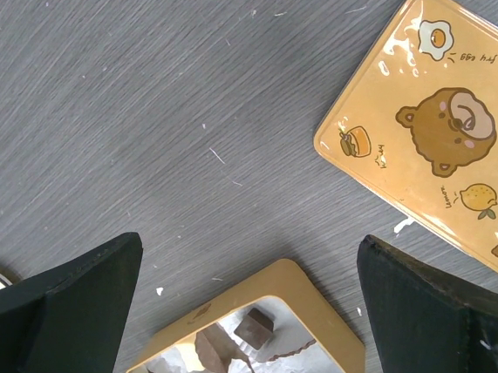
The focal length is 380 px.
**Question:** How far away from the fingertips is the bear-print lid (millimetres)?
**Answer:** 166 mm.

